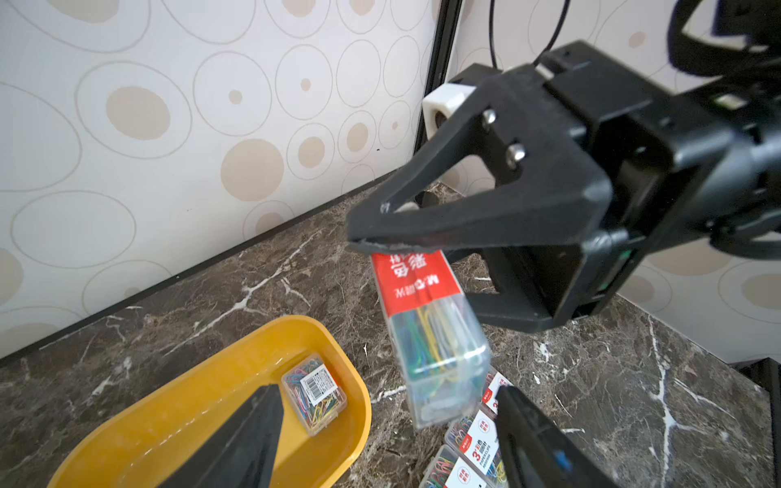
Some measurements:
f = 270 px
**How far is the shallow yellow plastic storage box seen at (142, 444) displaced vertically from the end effector's aim, in the end effector frame?
A) up: 19.9 cm
B) down: 19.9 cm**
B

**How far should the end effector advance along its axis to be level with the shallow yellow plastic storage box?
A) 64.0 cm
B) 33.8 cm
C) 17.8 cm
D) 9.4 cm**
D

**is the shallow yellow plastic storage box on the gripper's right side
A) No
B) Yes**
A

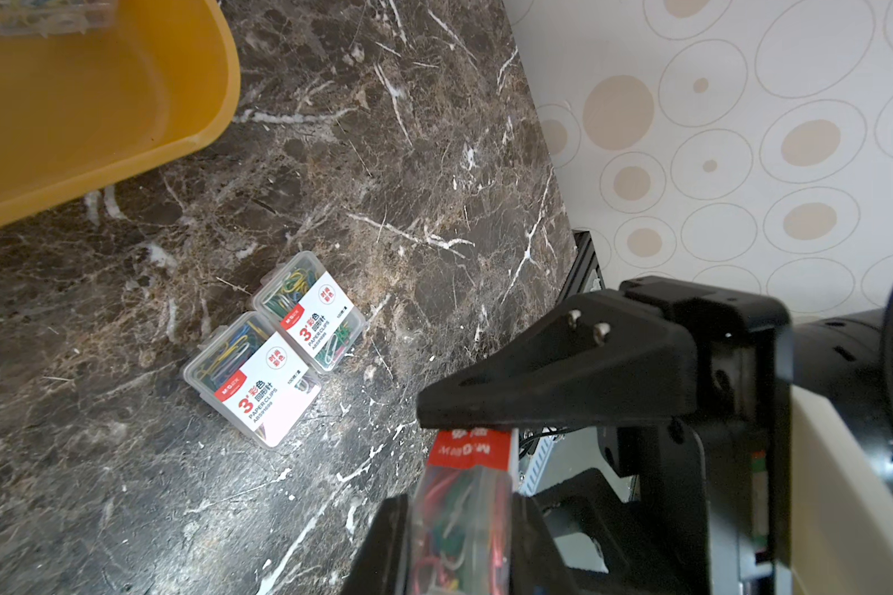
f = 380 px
**How far is the yellow tub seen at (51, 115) displaced vertically from the end effector's aim, in the end effector frame?
A) down: 8.1 cm
B) up: 8.1 cm**
B

**How far should the end effector advance along its axis to be level with the yellow tub?
A) 6.9 cm
B) 13.3 cm**
B

**is the yellow tub on the gripper's right side
A) No
B) Yes**
A

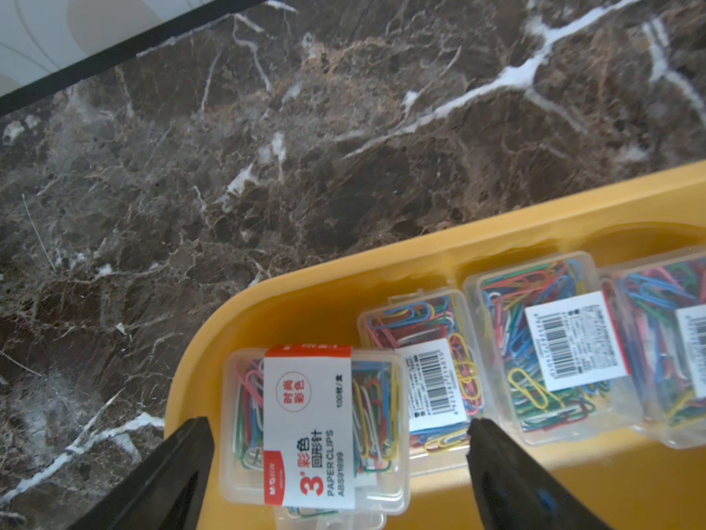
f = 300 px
**How far is the shallow yellow plastic storage tub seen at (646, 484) displaced vertically from the end effector's aim, in the end effector frame?
A) up: 5.7 cm
B) down: 5.7 cm**
B

**How far should the end effector advance along its axis to be level with the shallow yellow plastic storage tub in cm?**
1.6 cm

**is the shallow yellow plastic storage tub on the gripper's right side
A) Yes
B) No**
A

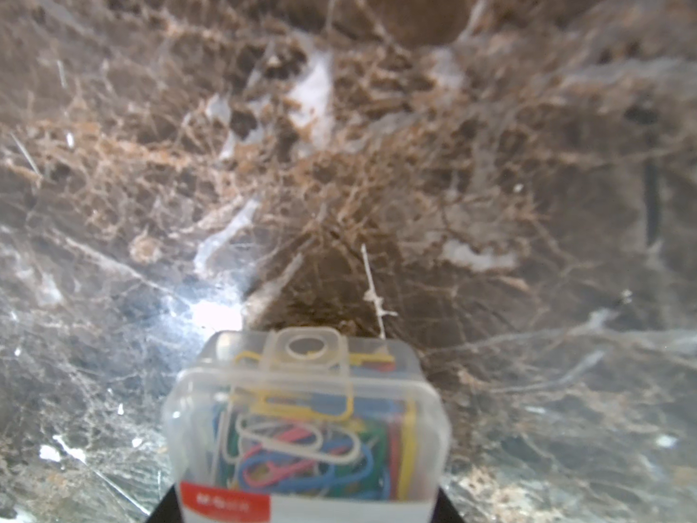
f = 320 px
**How far is the storage box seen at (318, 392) displaced vertically from the end effector's aim, in the end effector frame?
A) up: 4.9 cm
B) down: 4.9 cm**
A

